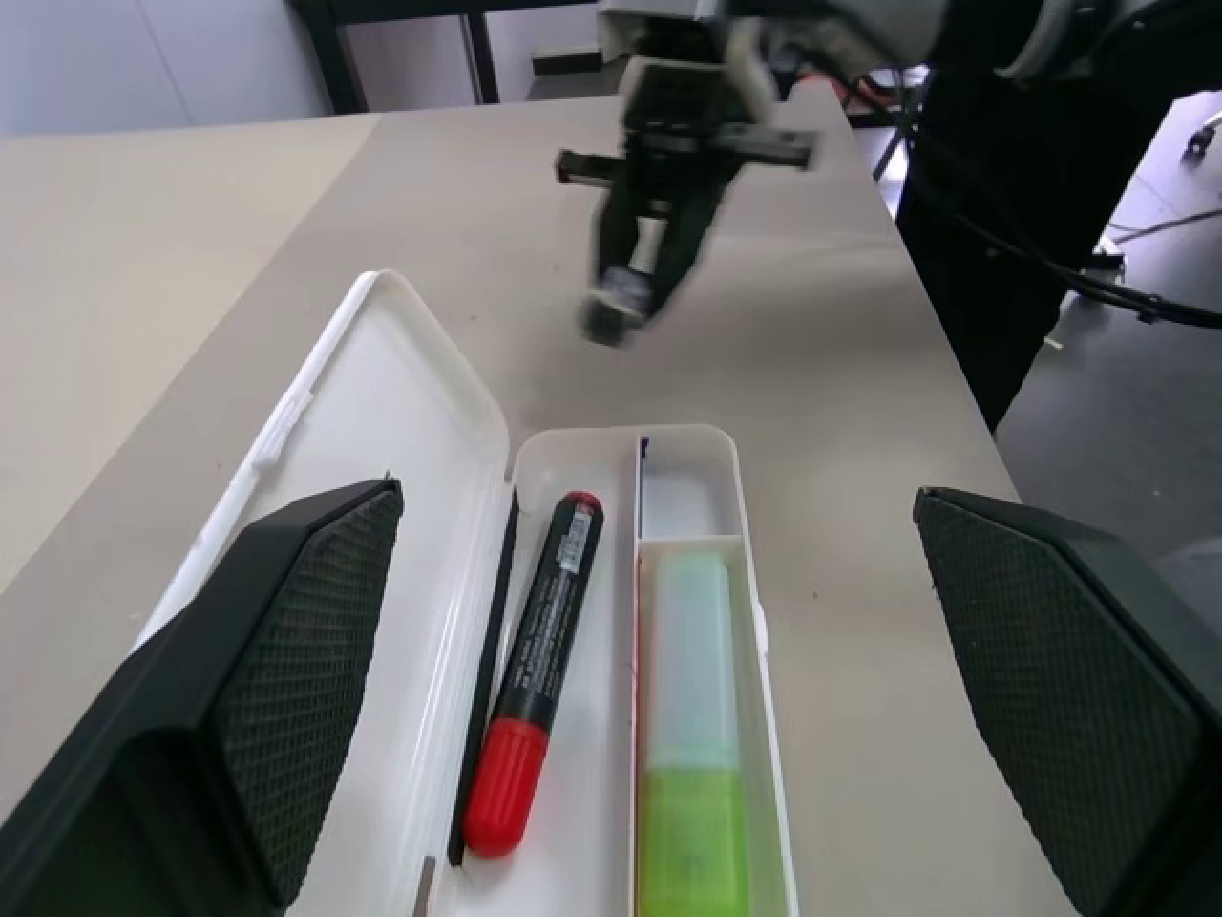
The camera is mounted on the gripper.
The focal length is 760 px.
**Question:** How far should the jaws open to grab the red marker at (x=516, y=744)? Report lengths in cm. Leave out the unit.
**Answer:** 1.8

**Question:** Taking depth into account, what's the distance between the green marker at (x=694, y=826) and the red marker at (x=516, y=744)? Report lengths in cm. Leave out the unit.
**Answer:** 5.6

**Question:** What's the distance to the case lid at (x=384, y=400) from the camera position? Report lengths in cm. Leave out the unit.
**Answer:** 23.8

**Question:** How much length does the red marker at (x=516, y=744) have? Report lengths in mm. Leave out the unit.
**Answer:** 127

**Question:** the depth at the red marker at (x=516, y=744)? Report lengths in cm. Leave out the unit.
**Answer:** 22.0

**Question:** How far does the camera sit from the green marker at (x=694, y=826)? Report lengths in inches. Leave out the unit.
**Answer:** 7.7

